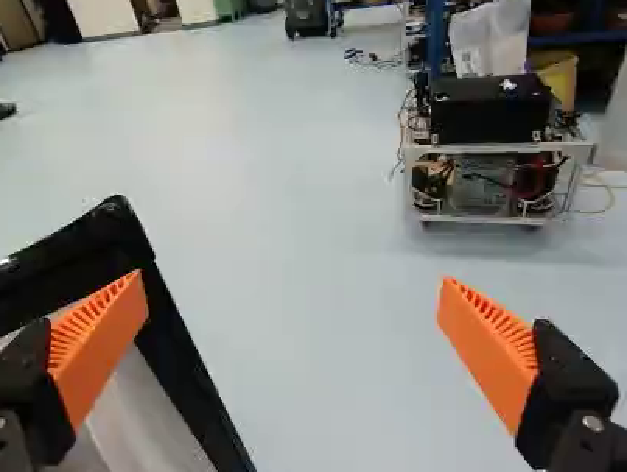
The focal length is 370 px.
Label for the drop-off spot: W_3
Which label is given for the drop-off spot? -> W_3
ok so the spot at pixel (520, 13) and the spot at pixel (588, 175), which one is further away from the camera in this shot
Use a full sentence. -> Of the spot at pixel (520, 13) and the spot at pixel (588, 175), the more distant from the viewpoint is the spot at pixel (588, 175).
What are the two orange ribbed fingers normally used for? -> Gripping objects
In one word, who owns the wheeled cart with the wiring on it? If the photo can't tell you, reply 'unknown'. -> Unknown
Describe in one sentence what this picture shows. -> Two orange gripper fingers are held above a pale blue-grey floor, with a black-rimmed object at the lower left and a cart full of electronics and wires in the background.
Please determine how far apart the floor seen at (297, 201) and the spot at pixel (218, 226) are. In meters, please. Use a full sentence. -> The real-world distance between the floor seen at (297, 201) and the spot at pixel (218, 226) is approximately 0.36 metres.
